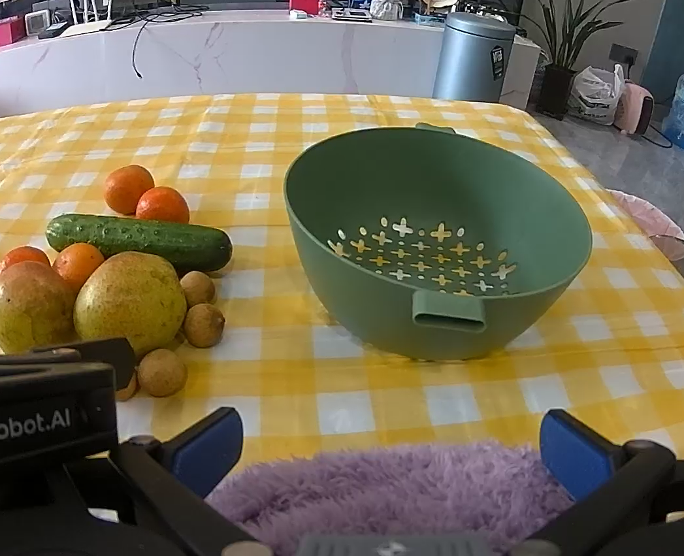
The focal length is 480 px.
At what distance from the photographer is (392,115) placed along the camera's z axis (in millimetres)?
596

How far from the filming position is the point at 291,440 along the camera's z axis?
0.24m

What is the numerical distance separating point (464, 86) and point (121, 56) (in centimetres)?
124.0

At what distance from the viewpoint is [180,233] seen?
12.65 inches

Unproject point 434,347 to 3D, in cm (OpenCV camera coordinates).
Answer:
(5.1, 3.8, 26.5)

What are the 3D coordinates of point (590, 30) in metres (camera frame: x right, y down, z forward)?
(0.979, -1.028, 1.626)

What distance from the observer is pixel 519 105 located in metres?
1.83

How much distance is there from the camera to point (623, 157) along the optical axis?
1681 millimetres

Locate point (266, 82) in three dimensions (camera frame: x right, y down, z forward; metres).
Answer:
(-0.288, -0.719, 1.701)

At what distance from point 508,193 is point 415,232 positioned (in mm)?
82

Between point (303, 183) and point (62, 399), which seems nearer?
point (62, 399)

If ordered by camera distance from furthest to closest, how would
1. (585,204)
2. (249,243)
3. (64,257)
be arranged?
1. (585,204)
2. (249,243)
3. (64,257)

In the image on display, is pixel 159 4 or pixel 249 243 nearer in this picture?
pixel 249 243

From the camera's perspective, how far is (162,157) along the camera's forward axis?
1.571 feet

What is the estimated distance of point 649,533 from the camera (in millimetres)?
52

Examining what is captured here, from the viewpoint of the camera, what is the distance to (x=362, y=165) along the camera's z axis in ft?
1.19

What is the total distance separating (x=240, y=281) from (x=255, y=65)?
154.6cm

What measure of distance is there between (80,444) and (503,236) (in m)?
0.34

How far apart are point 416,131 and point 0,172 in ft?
1.52

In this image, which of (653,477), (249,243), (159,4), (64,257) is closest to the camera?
(653,477)

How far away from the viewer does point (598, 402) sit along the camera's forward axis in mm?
270

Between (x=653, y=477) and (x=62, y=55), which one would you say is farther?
(x=62, y=55)

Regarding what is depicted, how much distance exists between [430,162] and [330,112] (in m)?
0.26
